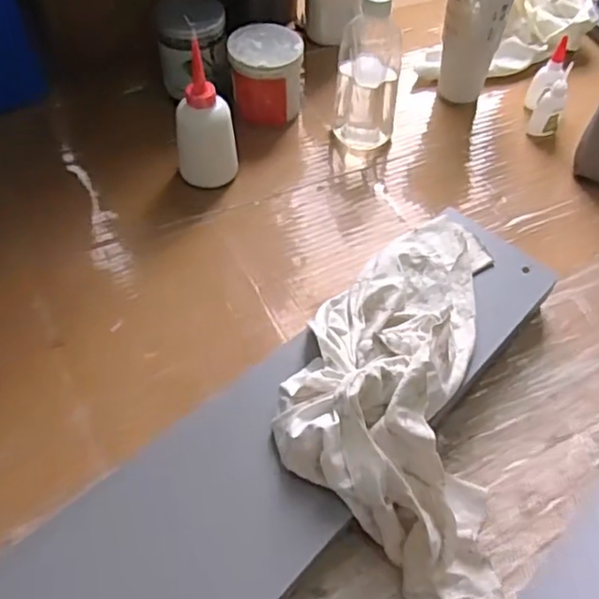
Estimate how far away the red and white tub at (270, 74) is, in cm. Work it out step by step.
Opposite edges: (265, 23), (265, 125)
Physical size ≈ 11.9 cm
Size in the image = 125 - 23 = 102 px
Focal length ≈ 660 px
Depth = focal length · physical size / size in the image = 660 · 11.9 / 102 = 77.0 cm
